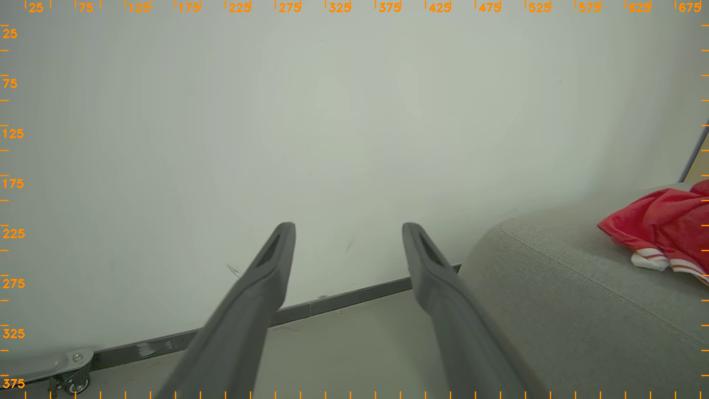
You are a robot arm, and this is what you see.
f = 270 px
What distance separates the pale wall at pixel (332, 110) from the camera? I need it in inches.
~21.4 inches.
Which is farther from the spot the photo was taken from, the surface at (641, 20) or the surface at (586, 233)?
The surface at (641, 20).
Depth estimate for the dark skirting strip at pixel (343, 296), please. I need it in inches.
~29.1 inches.
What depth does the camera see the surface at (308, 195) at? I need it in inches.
~23.3 inches.
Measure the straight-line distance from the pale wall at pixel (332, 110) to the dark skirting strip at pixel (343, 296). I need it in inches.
~18.9 inches.
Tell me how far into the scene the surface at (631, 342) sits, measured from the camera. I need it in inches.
~11.6 inches.
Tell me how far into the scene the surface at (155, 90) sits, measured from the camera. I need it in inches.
~16.6 inches.
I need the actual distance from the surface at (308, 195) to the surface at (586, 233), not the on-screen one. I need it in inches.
~20.0 inches.
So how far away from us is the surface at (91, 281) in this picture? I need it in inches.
~18.9 inches.
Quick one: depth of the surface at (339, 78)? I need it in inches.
~20.7 inches.
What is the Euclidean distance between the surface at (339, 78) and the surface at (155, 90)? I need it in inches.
~12.5 inches.
